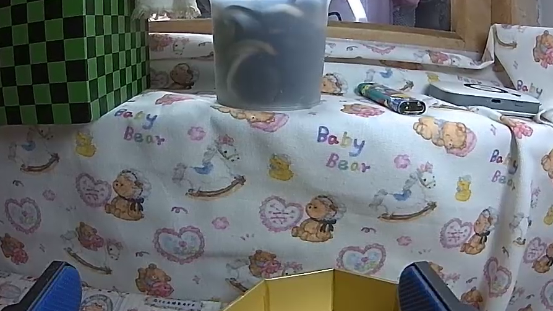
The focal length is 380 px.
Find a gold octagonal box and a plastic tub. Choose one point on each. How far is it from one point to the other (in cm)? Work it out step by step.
Gold octagonal box: at (346, 308), depth ≈ 24.6 cm
Plastic tub: at (270, 0), depth ≈ 22.6 cm
Difference in the image plane ≈ 21.3 cm
Depth difference = 24.6 − 22.6 = 2.0 cm
Total distance = √(difference in the image plane² + depth difference²) = √(21.3² + 2.0²) = 21.4 cm
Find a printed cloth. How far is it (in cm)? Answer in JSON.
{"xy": [180, 196], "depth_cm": 25.5}
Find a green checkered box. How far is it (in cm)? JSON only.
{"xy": [23, 31], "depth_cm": 20.2}
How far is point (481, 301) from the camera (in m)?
0.262
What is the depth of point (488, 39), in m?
0.324
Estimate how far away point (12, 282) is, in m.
0.271
